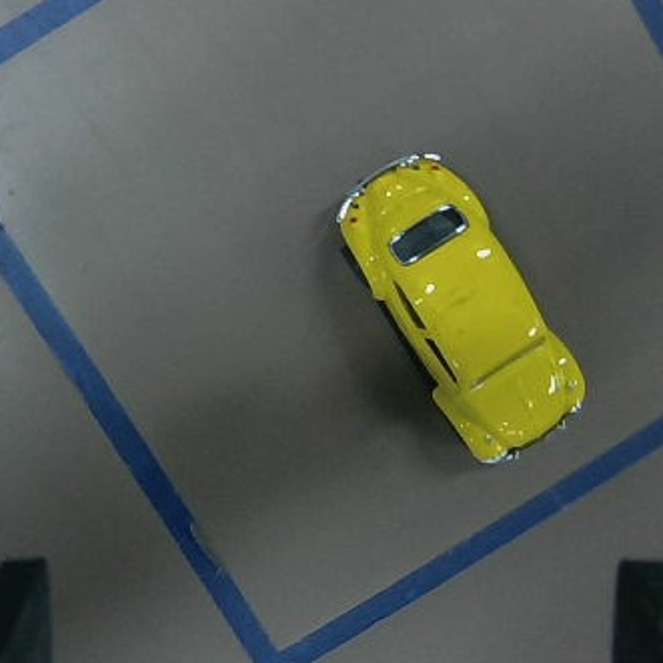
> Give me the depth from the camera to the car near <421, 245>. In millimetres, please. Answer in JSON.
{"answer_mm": 300}
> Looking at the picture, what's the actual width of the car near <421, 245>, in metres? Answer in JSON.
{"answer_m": 0.043}
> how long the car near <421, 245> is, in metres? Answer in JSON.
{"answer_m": 0.106}
